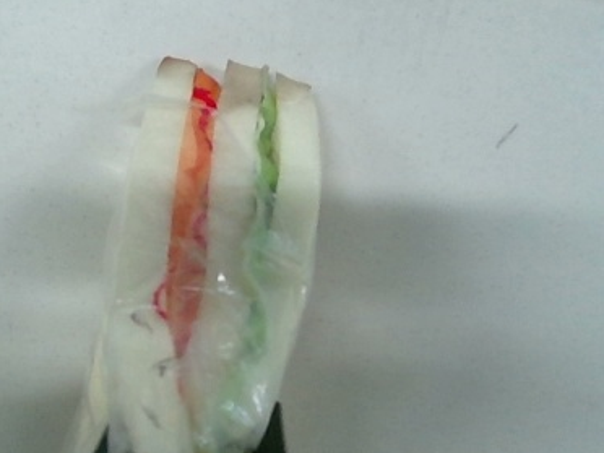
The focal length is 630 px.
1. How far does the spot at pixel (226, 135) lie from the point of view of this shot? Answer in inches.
6.4 inches.
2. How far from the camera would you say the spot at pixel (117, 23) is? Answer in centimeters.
18.8 centimeters.
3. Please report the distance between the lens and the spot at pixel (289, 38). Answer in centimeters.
19.8 centimeters.
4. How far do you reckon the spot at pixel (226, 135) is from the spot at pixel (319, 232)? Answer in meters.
0.058 meters.
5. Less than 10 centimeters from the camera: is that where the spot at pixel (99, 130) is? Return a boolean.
False
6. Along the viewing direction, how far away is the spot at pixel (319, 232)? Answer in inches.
8.2 inches.
